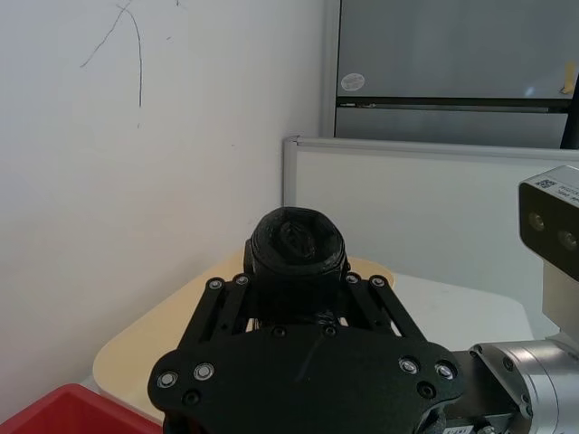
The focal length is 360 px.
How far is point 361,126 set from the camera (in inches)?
41.92

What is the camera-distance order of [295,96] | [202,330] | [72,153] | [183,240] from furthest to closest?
[295,96], [183,240], [72,153], [202,330]

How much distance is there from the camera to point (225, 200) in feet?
2.129

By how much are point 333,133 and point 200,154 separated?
0.627 meters

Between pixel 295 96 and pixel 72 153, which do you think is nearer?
pixel 72 153

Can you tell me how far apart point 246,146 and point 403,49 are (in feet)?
1.952

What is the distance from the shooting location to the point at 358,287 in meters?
0.155

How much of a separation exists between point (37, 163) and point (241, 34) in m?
0.407

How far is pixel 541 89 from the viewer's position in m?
0.899

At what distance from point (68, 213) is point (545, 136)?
1.074m

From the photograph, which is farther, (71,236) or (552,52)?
(552,52)

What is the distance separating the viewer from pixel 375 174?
0.780 m

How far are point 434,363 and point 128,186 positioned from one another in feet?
1.377

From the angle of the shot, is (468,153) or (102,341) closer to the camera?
(102,341)

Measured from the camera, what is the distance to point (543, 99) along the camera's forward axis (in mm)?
905

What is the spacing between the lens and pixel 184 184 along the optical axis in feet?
1.769

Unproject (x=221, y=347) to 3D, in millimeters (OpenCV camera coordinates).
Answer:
(-22, 43, 118)

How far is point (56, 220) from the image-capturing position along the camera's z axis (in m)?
0.361

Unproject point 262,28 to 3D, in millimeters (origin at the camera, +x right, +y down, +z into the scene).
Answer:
(-49, -358, 667)

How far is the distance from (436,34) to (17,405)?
1121 mm

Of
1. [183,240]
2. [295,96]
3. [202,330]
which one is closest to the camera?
[202,330]

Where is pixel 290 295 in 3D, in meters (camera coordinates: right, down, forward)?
(0.001, 0.032, 0.150)

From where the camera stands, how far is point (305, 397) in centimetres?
10.1
